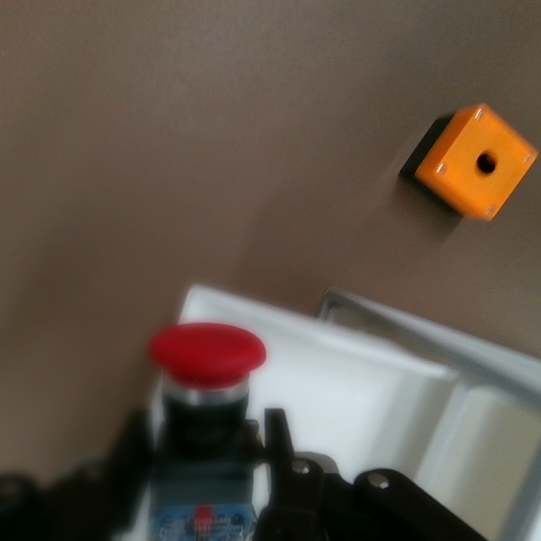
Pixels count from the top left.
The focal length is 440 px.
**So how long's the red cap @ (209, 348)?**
3.8 centimetres

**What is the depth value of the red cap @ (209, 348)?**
14.0 centimetres

